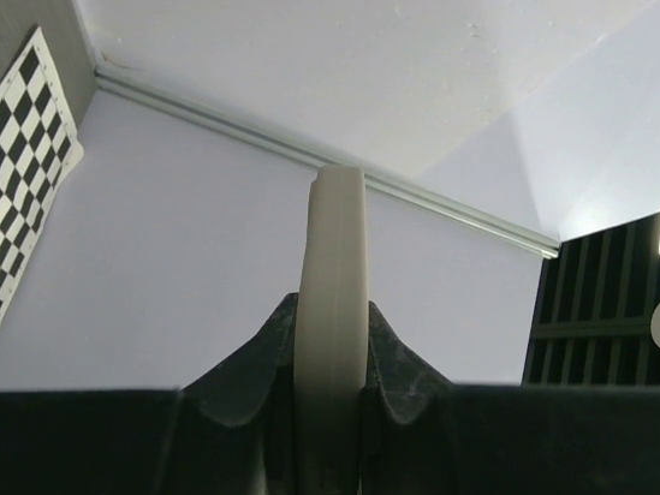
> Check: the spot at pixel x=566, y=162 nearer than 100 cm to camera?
yes
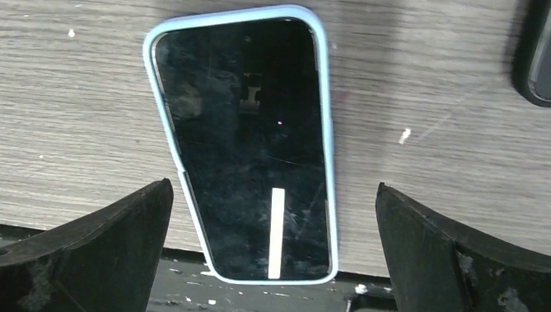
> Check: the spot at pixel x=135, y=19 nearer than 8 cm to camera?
no
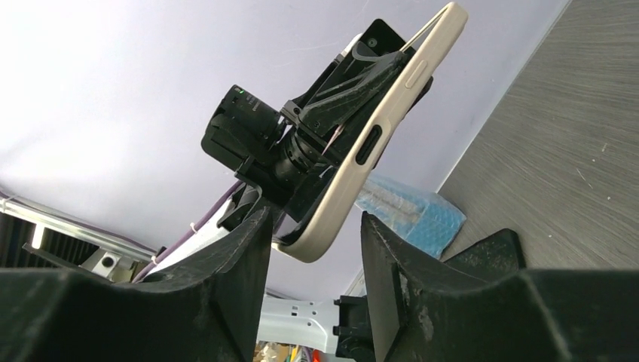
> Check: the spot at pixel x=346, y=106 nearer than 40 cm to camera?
yes
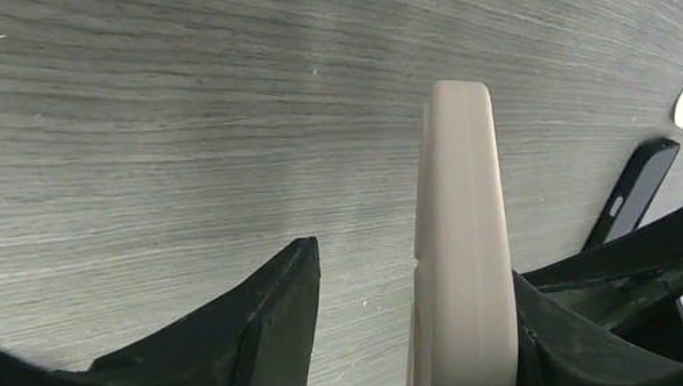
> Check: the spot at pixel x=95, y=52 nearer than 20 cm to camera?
yes
